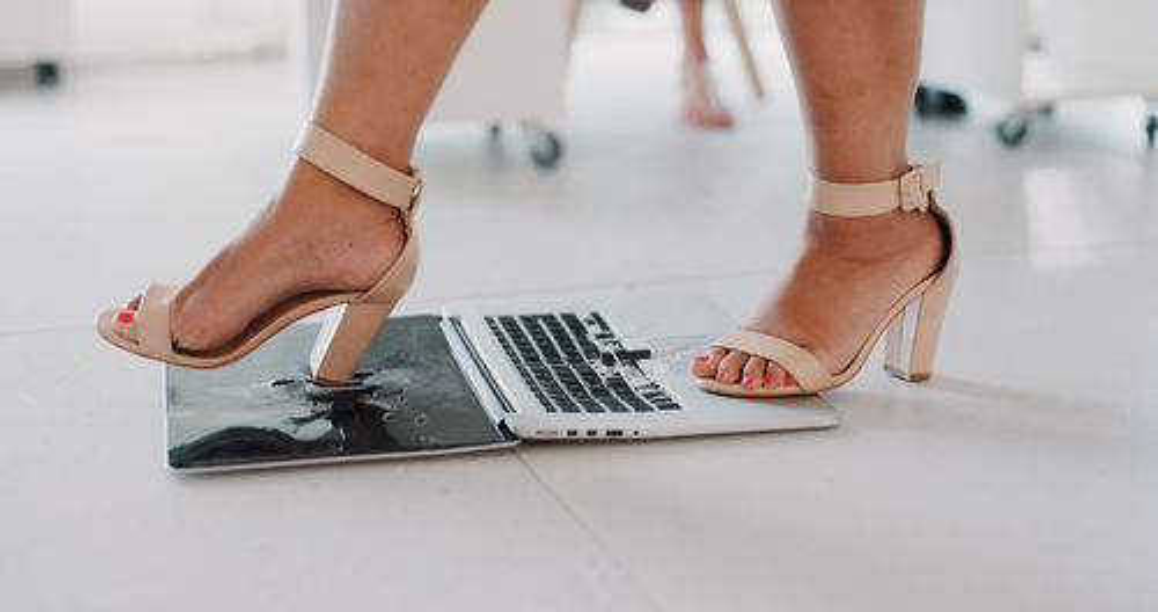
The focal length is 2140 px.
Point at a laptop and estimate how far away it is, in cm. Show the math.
Location: (473, 388)
Edges: (167, 416), (830, 406)
Apparent size = √((830 - 167)² + (416 - 406)²) = 663 px
Real size ≈ 44.1 cm
Depth = focal length × real size / apparent size = 2140 × 44.1 / 663 = 142.3 cm
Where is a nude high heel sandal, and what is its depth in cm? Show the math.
Location: (281, 316)
Edges: (174, 365), (420, 198)
Apparent size = √((420 - 174)² + (365 - 198)²) = 297 px
Real size ≈ 19.0 cm
Depth = focal length × real size / apparent size = 2140 × 19.0 / 297 = 136.9 cm
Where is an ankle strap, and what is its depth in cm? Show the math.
Location: (876, 193)
Edges: (811, 202), (939, 184)
Apparent size = √((939 - 811)² + (202 - 184)²) = 129 px
Real size ≈ 8.6 cm
Depth = focal length × real size / apparent size = 2140 × 8.6 / 129 = 142.7 cm
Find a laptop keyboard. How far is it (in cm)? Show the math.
Location: (577, 365)
Edges: (485, 318), (677, 409)
Apparent size = √((677 - 485)² + (409 - 318)²) = 212 px
Real size ≈ 14.6 cm
Depth = focal length × real size / apparent size = 2140 × 14.6 / 212 = 147.4 cm
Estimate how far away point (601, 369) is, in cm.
146.3
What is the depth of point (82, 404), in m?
1.426
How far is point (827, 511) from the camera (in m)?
1.266
